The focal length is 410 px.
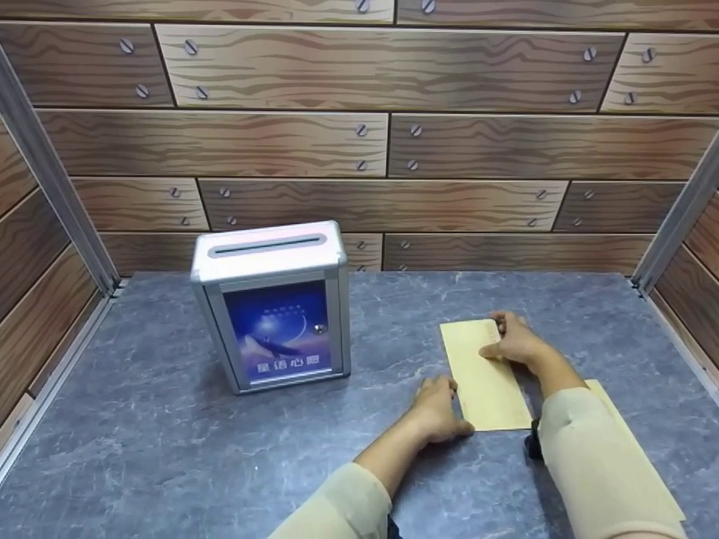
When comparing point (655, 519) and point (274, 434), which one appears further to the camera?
point (274, 434)

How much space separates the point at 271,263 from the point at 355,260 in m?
0.383

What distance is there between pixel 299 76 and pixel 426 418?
1.788ft

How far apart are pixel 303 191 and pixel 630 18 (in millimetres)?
588

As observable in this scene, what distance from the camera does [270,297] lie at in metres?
0.554

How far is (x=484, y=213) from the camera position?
0.811 m

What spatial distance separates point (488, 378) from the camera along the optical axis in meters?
0.705

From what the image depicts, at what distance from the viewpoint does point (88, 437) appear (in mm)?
636

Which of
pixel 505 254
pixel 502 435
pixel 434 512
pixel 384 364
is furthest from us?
pixel 505 254

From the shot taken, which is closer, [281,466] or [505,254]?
[281,466]

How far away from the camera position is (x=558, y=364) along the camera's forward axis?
1.978ft

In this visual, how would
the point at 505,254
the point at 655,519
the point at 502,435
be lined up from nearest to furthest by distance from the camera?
1. the point at 655,519
2. the point at 502,435
3. the point at 505,254

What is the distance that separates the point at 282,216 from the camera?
815 mm

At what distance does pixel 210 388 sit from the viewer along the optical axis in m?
0.699

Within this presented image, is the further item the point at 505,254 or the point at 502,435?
the point at 505,254

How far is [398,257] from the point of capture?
891mm

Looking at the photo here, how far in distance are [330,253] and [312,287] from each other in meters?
0.057

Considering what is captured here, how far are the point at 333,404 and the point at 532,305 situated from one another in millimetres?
456

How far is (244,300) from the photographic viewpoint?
0.547 meters

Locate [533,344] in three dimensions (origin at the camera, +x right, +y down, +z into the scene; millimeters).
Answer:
(278, 120, 647)

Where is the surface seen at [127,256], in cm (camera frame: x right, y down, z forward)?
(-49.7, -2.7, 89.1)

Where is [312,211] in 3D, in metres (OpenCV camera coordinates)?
(-0.094, -0.115, 0.812)

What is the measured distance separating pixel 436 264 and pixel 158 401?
589 mm
